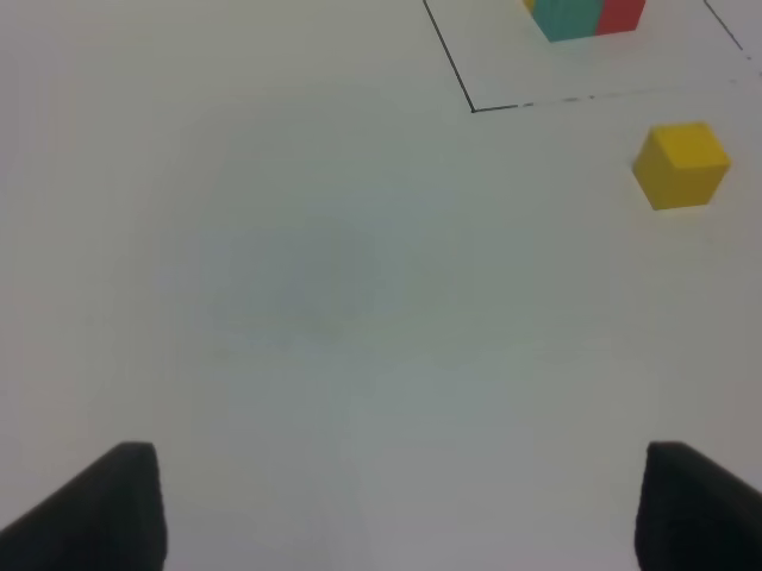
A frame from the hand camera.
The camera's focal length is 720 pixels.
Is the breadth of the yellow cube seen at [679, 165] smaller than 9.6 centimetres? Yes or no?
Yes
